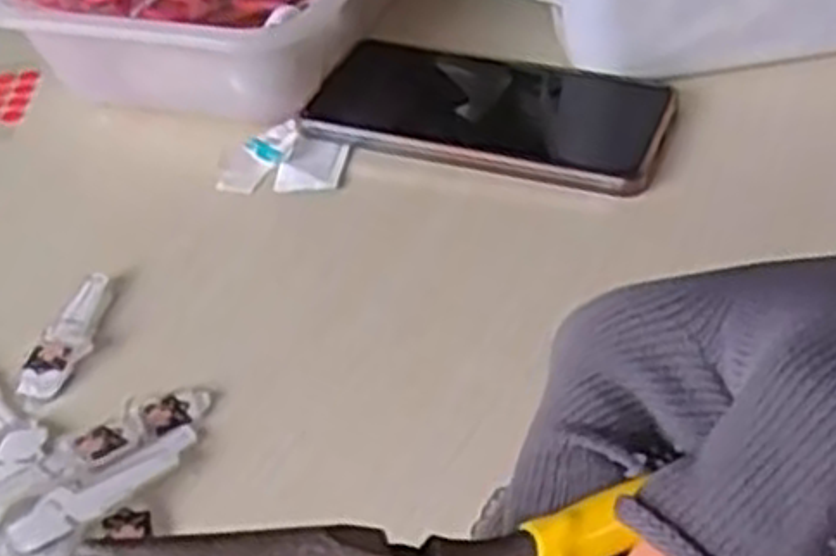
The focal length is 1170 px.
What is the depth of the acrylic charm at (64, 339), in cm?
45.6
